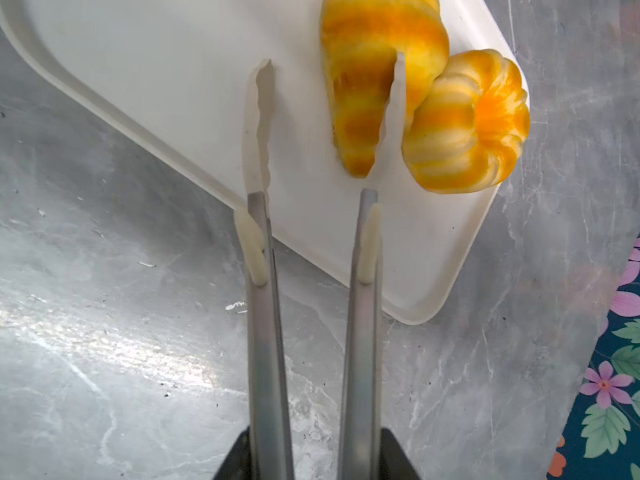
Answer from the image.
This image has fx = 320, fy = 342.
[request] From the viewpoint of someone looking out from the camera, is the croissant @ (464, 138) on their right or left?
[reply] Right.
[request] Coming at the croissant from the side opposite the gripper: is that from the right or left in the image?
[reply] Right.
